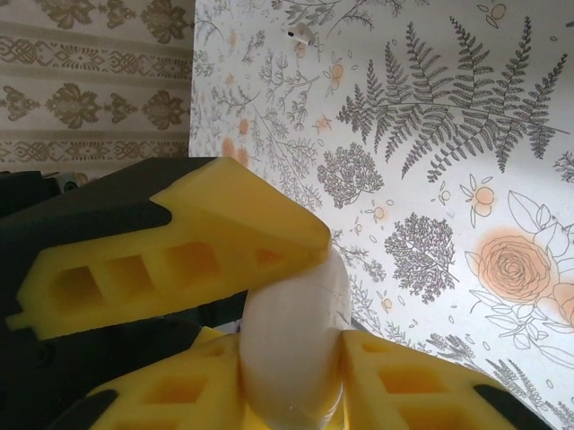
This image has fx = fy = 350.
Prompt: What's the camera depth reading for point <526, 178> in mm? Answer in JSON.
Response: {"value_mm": 185}

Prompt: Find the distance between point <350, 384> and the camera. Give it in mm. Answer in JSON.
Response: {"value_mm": 73}

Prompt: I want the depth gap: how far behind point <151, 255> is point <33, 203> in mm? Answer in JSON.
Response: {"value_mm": 26}

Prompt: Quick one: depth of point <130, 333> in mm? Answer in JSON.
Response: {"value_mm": 125}

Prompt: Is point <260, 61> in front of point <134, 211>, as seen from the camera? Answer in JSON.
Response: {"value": false}

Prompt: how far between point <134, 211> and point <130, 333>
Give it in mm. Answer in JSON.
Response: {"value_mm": 78}

